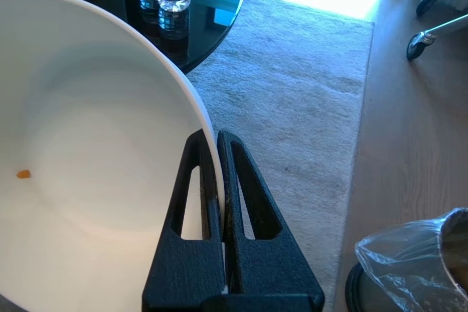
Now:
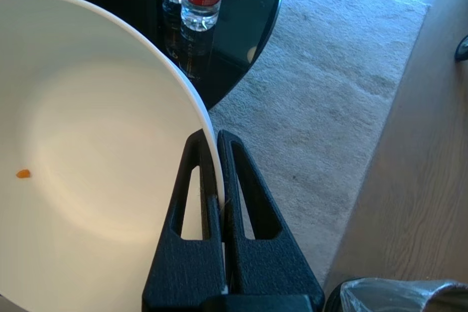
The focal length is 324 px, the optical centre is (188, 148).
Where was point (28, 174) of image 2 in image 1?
moved
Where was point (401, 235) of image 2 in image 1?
[403, 210]
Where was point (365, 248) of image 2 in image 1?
[371, 227]
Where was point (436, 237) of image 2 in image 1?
[437, 208]
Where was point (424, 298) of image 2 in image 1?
[437, 227]
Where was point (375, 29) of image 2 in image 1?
[333, 43]
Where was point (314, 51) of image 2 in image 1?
[282, 64]
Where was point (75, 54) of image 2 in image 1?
moved
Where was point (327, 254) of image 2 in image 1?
[335, 237]
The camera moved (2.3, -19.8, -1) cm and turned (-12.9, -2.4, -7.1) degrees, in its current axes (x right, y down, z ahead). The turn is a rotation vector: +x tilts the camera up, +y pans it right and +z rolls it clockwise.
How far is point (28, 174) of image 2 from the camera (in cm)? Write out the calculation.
Match in image 1: it moved, so can't triangulate
Depth by eye: about 17.5 cm
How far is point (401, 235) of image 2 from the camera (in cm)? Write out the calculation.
Match in image 1: (403, 210)
Lens distortion: small
Corrected for the turn = (403, 210) rotated by (12.9, 2.4, 7.1) degrees = (412, 164)
Shift in y = 164 - 235 = -71 px
Pixels from centre = 164 - 148 = 16 px
Depth = (focal length * move down - pixels from centre * move ahead) / shift = (324 * (-19.8) - 16 * (-1)) / (-71) = (-6415.2 - (-16)) / (-71) = -6399.2 / (-71) = 90.1 cm
